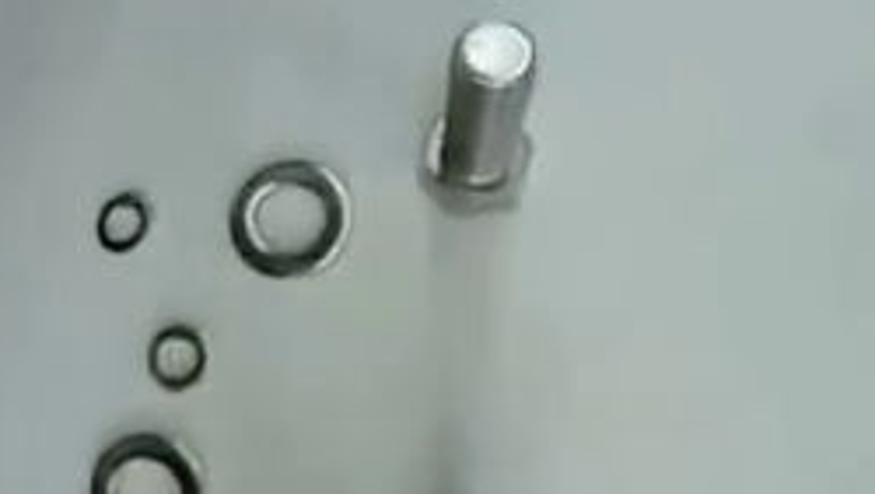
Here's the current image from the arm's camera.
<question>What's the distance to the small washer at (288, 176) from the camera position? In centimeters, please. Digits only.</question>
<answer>21.3</answer>
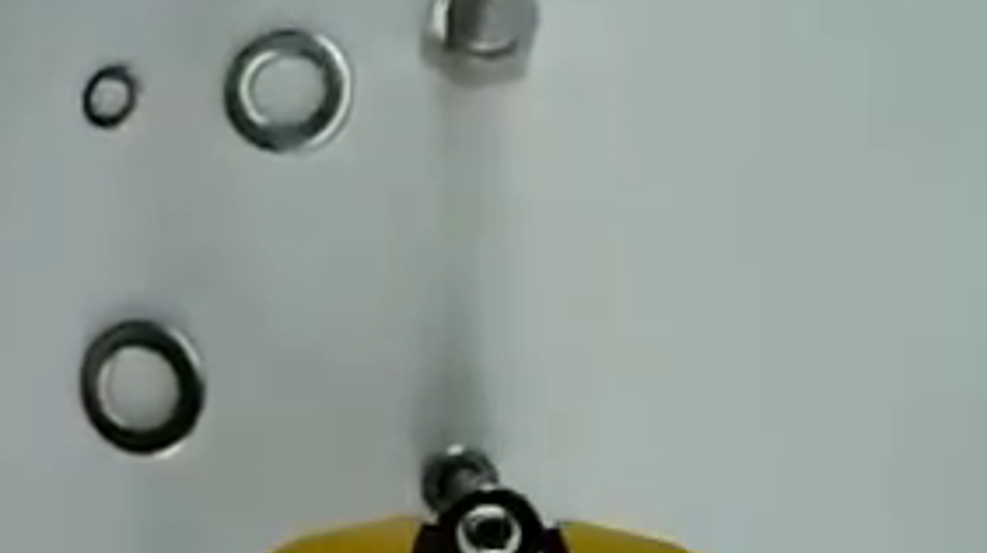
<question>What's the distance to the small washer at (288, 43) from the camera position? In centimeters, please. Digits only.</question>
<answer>20.1</answer>
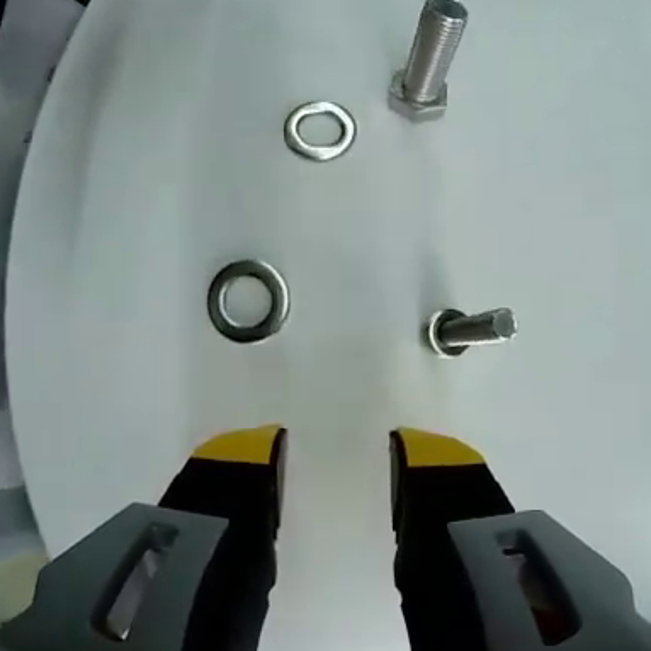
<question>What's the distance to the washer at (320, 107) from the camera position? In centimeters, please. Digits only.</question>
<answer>17.0</answer>
